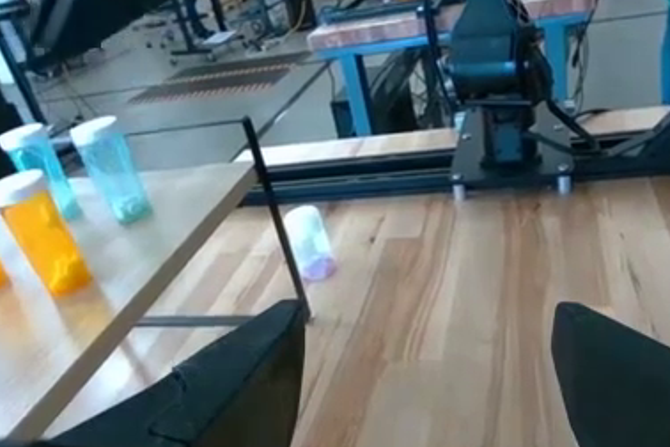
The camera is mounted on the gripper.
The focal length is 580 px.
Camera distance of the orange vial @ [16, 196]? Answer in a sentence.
The distance between the lens and the orange vial @ [16, 196] is 0.280 m.
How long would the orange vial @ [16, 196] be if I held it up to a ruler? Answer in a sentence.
The actual length of the orange vial @ [16, 196] is close to 0.067 m.
